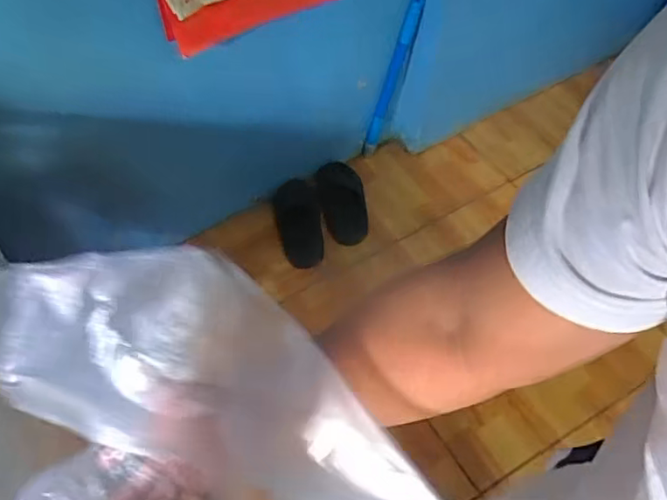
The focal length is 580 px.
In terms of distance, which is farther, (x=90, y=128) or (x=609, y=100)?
(x=90, y=128)

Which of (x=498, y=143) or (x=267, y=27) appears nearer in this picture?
(x=267, y=27)

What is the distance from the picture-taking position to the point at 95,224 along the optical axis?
1382mm

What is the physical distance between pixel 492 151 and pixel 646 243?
184.0 cm

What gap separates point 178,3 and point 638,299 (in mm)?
961

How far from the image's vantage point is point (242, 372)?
415 millimetres

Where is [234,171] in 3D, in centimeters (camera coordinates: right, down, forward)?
(-28.3, -22.4, 164.5)

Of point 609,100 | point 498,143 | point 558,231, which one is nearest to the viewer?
point 609,100

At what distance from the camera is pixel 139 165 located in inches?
54.86

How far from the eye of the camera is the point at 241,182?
170.4cm

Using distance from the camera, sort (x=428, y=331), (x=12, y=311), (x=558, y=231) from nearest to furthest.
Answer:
(x=558, y=231) → (x=428, y=331) → (x=12, y=311)

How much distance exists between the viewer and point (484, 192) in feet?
5.771

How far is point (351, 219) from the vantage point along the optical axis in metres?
1.632

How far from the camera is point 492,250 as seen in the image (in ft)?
1.196

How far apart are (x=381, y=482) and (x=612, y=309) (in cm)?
19.0

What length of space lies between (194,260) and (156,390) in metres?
0.108

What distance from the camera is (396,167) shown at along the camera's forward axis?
1.755 m

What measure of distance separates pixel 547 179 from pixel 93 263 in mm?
329

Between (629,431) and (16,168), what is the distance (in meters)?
1.204

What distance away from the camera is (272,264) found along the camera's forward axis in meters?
1.678

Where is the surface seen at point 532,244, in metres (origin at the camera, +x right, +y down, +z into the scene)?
(0.101, -0.003, 0.304)

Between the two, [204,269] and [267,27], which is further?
[267,27]

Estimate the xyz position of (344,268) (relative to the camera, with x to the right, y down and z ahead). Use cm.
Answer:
(2.9, 5.0, 156.6)
